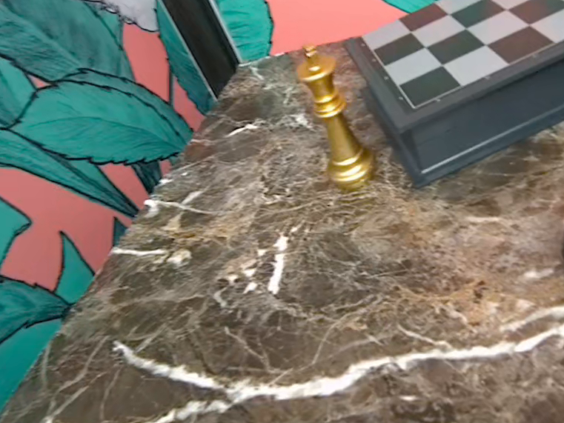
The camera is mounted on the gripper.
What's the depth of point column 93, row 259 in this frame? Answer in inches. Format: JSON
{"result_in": 16.3}
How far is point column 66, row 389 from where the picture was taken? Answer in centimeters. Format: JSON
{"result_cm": 28.0}
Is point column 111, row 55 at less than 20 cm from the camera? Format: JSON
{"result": false}
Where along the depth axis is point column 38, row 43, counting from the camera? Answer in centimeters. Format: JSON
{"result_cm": 39.6}
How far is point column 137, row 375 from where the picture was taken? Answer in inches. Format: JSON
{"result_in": 10.4}
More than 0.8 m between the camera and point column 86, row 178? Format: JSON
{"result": false}
